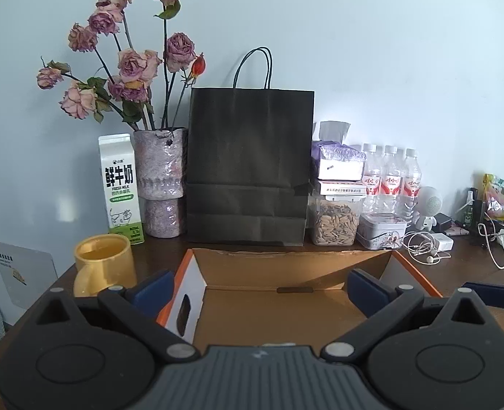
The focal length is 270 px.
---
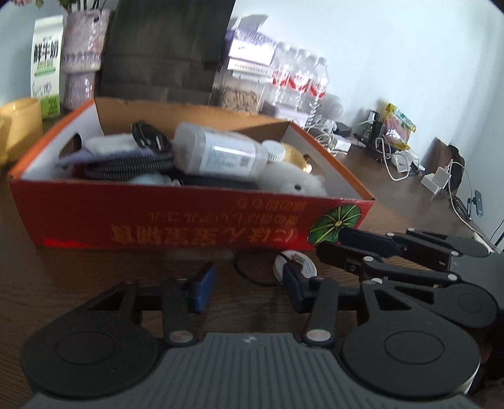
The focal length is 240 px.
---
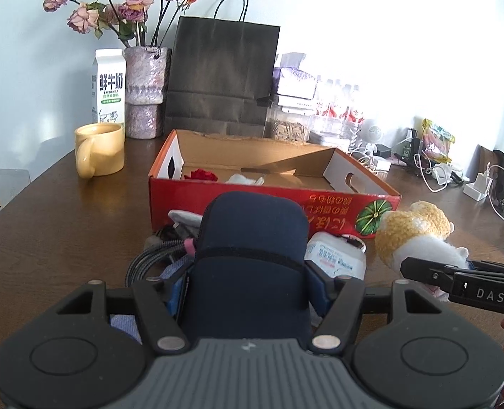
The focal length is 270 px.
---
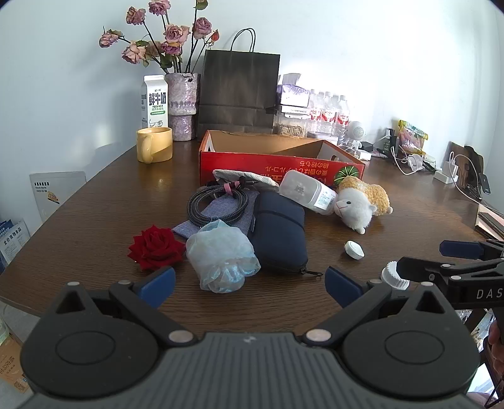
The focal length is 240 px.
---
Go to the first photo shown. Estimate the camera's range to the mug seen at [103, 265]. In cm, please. ~33.4 centimetres
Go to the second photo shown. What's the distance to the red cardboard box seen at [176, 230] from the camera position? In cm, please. ~17.0 centimetres
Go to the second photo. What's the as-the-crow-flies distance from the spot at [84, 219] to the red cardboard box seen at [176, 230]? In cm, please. ~7.1 centimetres
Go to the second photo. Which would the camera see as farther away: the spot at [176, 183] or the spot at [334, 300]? The spot at [176, 183]
